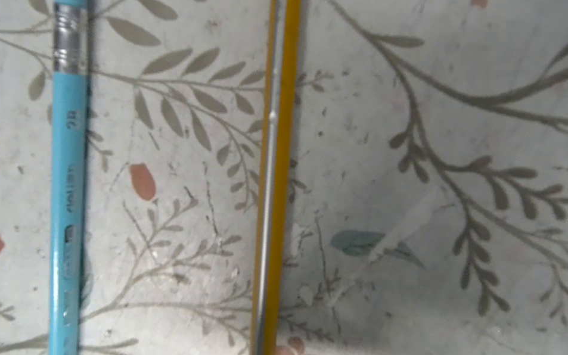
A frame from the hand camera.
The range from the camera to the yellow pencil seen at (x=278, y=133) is 0.099 m.
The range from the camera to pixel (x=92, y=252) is 0.111 m.
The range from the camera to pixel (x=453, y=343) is 0.109 m.
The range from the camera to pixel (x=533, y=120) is 0.094 m.
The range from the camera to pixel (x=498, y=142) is 0.096 m.
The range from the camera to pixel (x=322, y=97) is 0.097 m.
